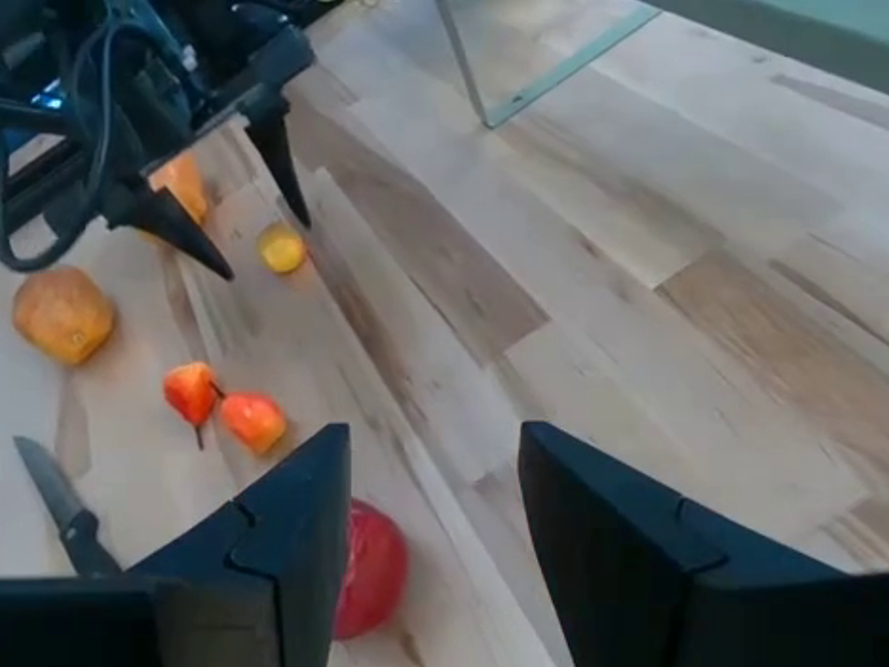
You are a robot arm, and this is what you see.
How far does the camera sit from the black-handled knife in mm? Reply in plain English. -> Relative to the camera, the black-handled knife sits at a depth of 346 mm.
Give the two-axis move, ignoring depth, that centers the gripper on the red fruit at (377, 572). I need it in mm. Reply in plain English. -> The gripper is lined up with the red fruit at (377, 572) once it moves 14 mm left and 107 mm down.
lateral delta fingertips to the black-handled knife
I need it in mm. Reply in plain English. -> The left-right offset of the black-handled knife with respect to the end effector is 187 mm left.
